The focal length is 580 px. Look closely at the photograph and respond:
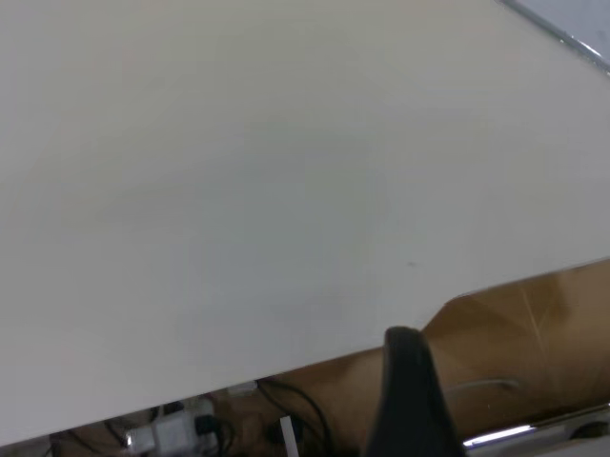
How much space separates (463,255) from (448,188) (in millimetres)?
60

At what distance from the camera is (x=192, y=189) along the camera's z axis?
20.51 inches

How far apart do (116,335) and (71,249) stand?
87mm

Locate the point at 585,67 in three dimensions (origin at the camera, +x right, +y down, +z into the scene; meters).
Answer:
(0.244, -0.150, 0.525)

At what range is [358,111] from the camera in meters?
0.528

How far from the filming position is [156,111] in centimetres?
54.0

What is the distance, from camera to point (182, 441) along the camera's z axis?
1.167 metres

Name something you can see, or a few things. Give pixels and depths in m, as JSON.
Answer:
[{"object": "wooden floor", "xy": [515, 325], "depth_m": 1.329}, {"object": "white plug", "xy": [168, 433], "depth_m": 1.171}, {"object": "bag", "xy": [573, 25], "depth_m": 0.532}]

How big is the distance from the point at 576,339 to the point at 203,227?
1.086 metres

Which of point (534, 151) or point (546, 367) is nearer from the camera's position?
point (534, 151)

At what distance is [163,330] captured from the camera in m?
0.493

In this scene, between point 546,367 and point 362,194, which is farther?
point 546,367

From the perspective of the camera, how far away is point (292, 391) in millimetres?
1304

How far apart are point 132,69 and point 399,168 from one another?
0.267 m

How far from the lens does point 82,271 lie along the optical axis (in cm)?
51.0

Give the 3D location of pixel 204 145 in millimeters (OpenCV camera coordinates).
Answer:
(-97, -82, 530)

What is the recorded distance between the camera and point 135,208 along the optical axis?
0.520 m
